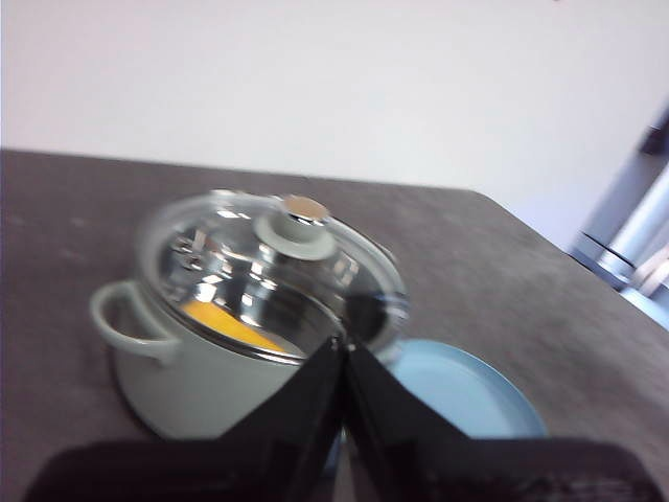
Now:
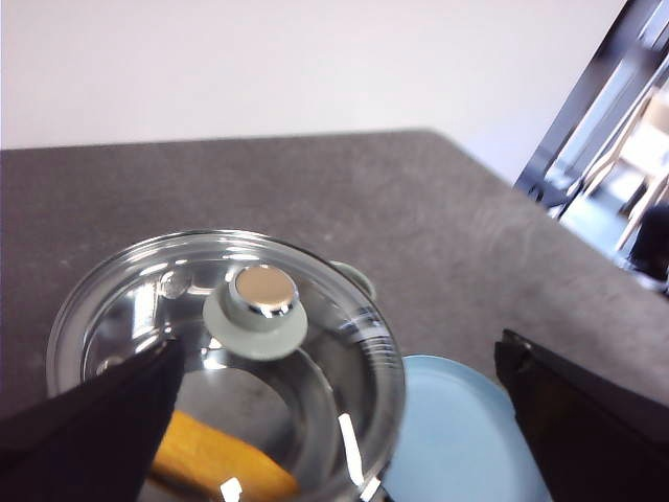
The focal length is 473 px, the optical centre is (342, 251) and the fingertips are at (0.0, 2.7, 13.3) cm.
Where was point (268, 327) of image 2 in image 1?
[302, 240]
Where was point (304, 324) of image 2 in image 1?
[330, 246]
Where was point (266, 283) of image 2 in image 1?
[305, 206]
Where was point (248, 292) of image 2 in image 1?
[292, 207]
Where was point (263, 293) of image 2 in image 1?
[302, 209]
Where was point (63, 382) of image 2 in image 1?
[148, 253]
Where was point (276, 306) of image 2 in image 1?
[310, 218]
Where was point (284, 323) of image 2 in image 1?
[315, 242]
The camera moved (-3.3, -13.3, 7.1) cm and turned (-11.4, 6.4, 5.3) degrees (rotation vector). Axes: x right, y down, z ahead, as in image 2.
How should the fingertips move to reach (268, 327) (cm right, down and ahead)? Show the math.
Match in image 1: (302, 240)
Lens distortion: small
Corrected for the turn = (302, 240) rotated by (11.4, -6.4, -5.3) degrees = (241, 150)
Shift in y = 150 - 327 = -177 px
Pixels from centre = 150 - 251 = -101 px
Depth = (focal length * move down - pixels from centre * move ahead) / shift = (473 * (-13.3) - (-101) * 7.1) / (-177) = (-6290.9 - (-717.1)) / (-177) = -5573.8 / (-177) = 31.5 cm
Right of the camera = (x - centre x) * depth / focal length = (268 - 342) * 31.5 / 473 = -4.9 cm
Down from the camera = (y - centre y) * depth / focal length = (327 - 251) * 31.5 / 473 = 5.1 cm
Offset = (right, down, depth) - fingertips = (-4.9, 5.1, 31.5) - (0.0, 2.7, 13.3) = (-4.9, 2.4, 18.2) cm
Is that point where the fingertips would close? no
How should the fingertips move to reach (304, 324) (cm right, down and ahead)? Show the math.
Match in image 1: (330, 246)
Lens distortion: small
Corrected for the turn = (330, 246) rotated by (11.4, -6.4, -5.3) degrees = (271, 154)
Shift in y = 154 - 324 = -170 px
Pixels from centre = 154 - 251 = -97 px
Depth = (focal length * move down - pixels from centre * move ahead) / shift = (473 * (-13.3) - (-97) * 7.1) / (-170) = (-6290.9 - (-688.7)) / (-170) = -5602.2 / (-170) = 33.0 cm
Right of the camera = (x - centre x) * depth / focal length = (304 - 342) * 33.0 / 473 = -2.7 cm
Down from the camera = (y - centre y) * depth / focal length = (324 - 251) * 33.0 / 473 = 5.1 cm
Offset = (right, down, depth) - fingertips = (-2.7, 5.1, 33.0) - (0.0, 2.7, 13.3) = (-2.7, 2.4, 19.7) cm
Is that point where the fingertips would close? no
